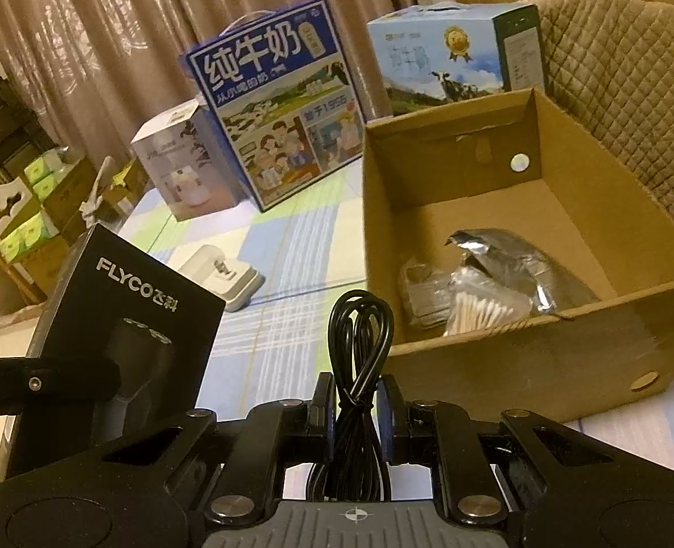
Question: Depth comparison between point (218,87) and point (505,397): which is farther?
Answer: point (218,87)

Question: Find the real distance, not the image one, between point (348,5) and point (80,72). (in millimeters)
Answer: about 1224 mm

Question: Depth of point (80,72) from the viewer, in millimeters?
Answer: about 1501 mm

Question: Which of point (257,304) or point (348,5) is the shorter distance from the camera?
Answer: point (257,304)

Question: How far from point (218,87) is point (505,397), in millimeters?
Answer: about 525 mm

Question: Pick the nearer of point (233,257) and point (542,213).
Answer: point (542,213)

